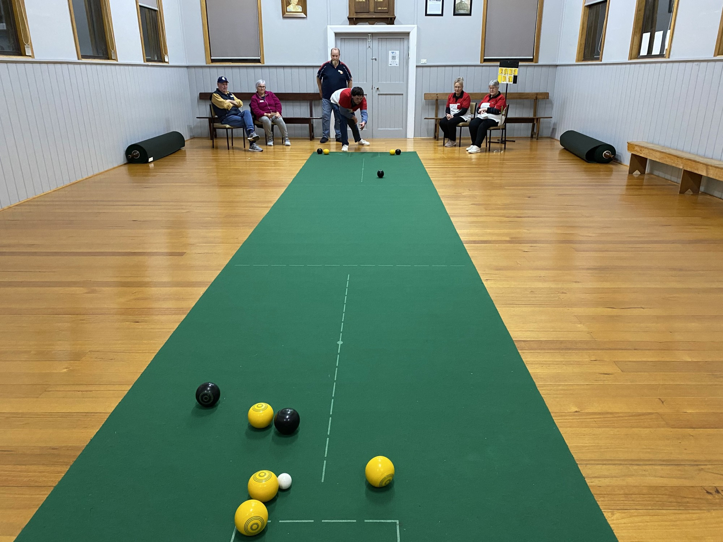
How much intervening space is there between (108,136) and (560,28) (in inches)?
334

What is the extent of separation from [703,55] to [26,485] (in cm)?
723

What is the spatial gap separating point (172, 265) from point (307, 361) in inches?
70.5

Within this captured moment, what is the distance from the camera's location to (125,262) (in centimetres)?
397

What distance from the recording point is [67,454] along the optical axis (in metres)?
1.99

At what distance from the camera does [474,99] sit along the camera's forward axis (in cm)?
1101

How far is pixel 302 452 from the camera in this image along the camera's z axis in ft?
6.47

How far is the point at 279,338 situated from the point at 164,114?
827cm

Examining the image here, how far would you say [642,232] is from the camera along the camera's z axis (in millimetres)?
4641

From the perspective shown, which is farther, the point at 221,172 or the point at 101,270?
the point at 221,172

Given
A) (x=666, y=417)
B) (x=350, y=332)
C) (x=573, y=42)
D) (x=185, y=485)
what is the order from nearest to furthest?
(x=185, y=485) < (x=666, y=417) < (x=350, y=332) < (x=573, y=42)

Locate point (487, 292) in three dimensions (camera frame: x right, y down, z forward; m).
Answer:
(0.78, 0.13, 3.40)

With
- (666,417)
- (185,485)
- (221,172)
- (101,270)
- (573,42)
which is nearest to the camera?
(185,485)

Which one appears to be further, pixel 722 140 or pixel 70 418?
pixel 722 140

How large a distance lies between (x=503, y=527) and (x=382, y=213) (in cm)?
382

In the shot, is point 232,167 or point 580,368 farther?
point 232,167

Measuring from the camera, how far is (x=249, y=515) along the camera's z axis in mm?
1594

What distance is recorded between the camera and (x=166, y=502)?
175 centimetres

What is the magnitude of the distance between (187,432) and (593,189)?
5.63 meters

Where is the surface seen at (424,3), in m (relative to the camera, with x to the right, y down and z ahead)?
(1.20, -5.11, 10.50)

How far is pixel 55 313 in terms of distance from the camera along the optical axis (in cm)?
315

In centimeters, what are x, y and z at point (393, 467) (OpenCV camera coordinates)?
(11, 66, 184)

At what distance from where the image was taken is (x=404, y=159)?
8.43 metres
